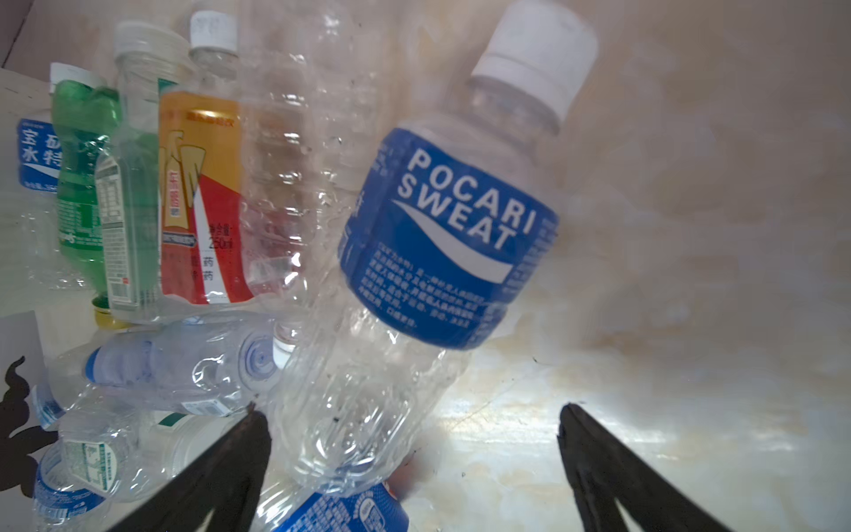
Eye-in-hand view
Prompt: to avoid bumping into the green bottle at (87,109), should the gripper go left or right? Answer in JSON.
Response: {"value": "right"}

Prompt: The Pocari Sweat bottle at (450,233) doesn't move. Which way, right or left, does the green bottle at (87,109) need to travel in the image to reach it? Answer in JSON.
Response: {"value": "right"}

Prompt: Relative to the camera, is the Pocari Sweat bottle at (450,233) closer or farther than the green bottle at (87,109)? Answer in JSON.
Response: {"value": "closer"}

